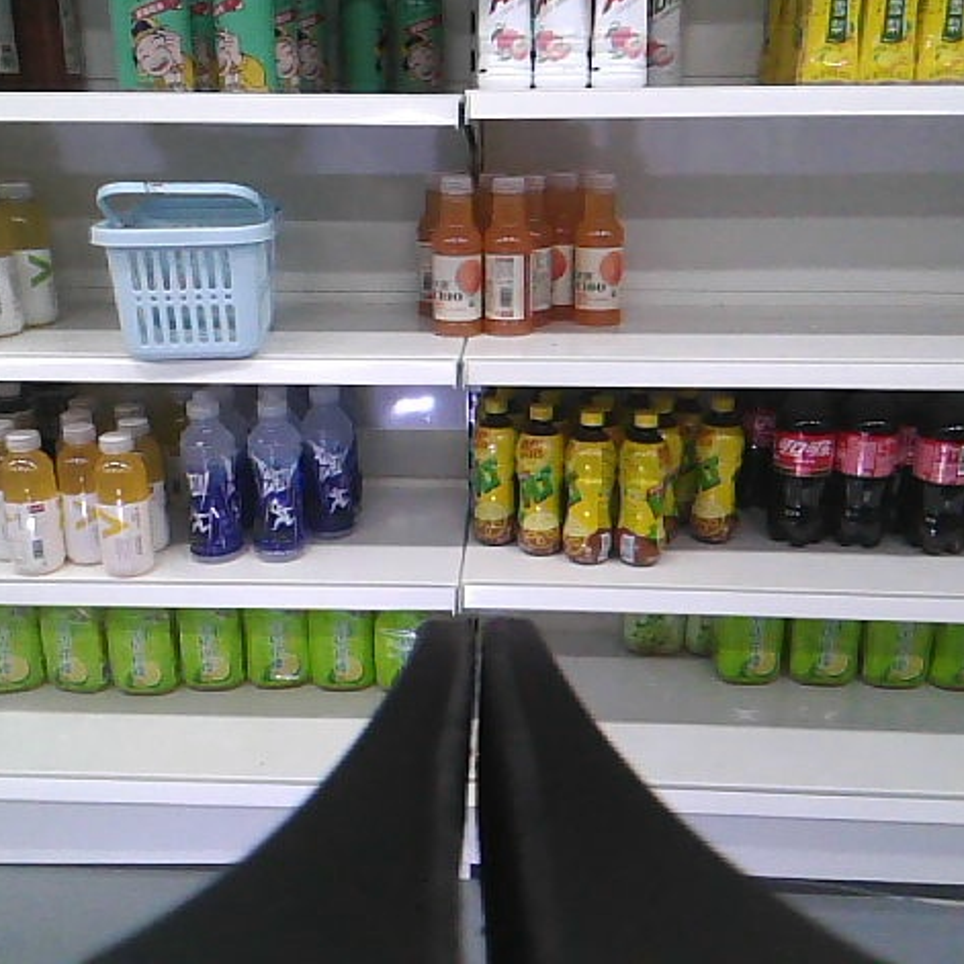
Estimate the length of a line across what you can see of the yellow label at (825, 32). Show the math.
True size ≈ 6.2 cm
Edges: (802, 31), (859, 34)
Size in pixels = √((859 - 802)² + (34 - 31)²) = 57 px
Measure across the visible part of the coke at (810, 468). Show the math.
True size ≈ 7.6 cm
Edges: (773, 465), (832, 470)
Size in pixels = √((832 - 773)² + (470 - 465)²) = 59 px
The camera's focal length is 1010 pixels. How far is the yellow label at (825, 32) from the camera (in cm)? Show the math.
Distance = focal length · true size / size in pixels = 1010 · 6.2 / 57 = 109.9 cm
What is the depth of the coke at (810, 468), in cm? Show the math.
Distance = focal length · true size / size in pixels = 1010 · 7.6 / 59 = 130.1 cm
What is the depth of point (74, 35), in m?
1.390
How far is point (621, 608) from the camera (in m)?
1.276
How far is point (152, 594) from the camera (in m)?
1.300
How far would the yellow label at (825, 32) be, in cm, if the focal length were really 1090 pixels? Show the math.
Distance = focal length · true size / size in pixels = 1090 · 6.2 / 57 = 118.6 cm
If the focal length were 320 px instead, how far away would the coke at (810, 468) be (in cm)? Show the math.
Distance = focal length · true size / size in pixels = 320 · 7.6 / 59 = 41.2 cm
